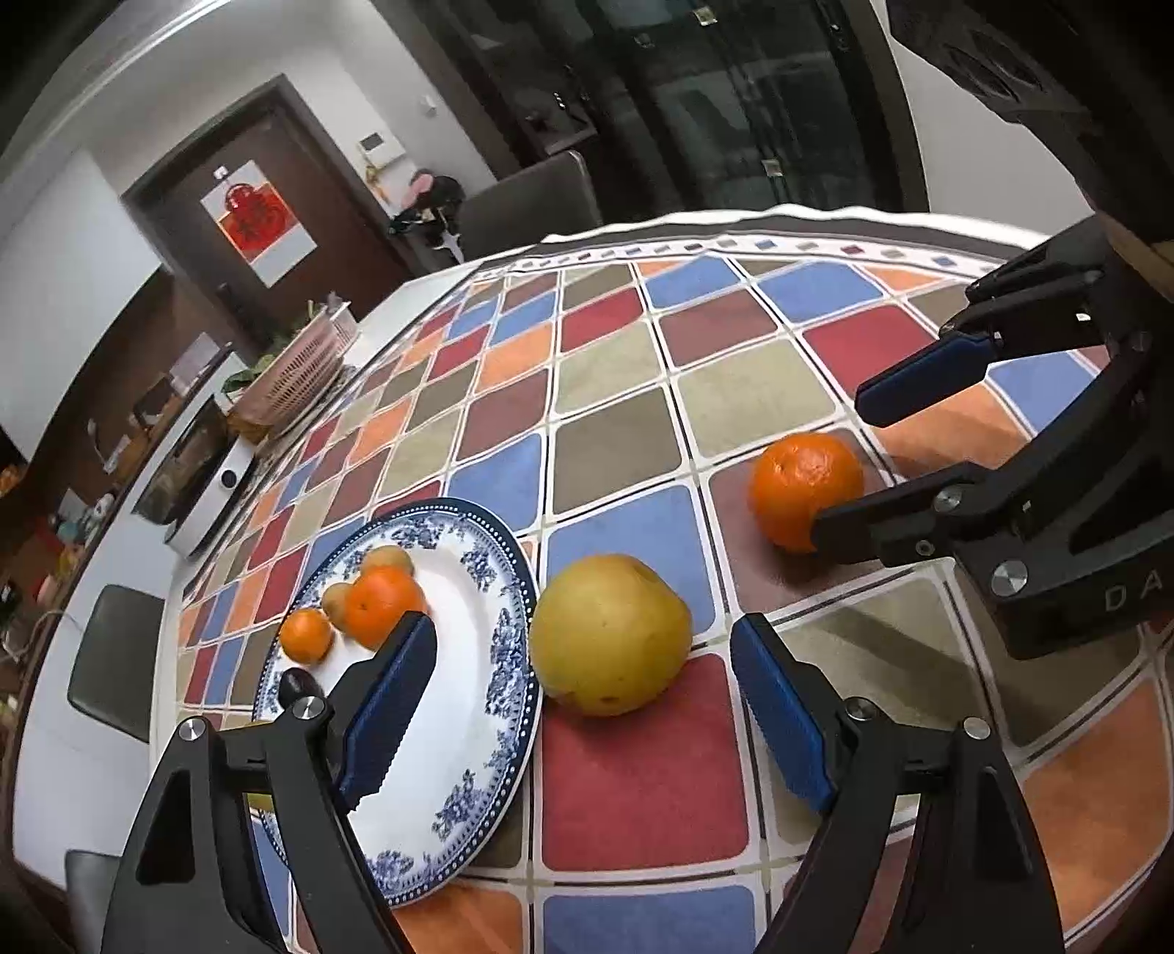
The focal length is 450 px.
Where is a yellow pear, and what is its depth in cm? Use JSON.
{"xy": [610, 635], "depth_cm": 11.5}
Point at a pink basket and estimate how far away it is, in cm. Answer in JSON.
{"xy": [294, 375], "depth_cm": 56.0}
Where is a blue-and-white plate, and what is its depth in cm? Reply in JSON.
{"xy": [470, 705], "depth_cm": 16.1}
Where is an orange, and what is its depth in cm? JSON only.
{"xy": [804, 489], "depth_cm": 12.4}
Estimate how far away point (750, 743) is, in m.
0.113
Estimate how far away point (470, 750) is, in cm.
14.4
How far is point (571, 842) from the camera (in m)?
0.115
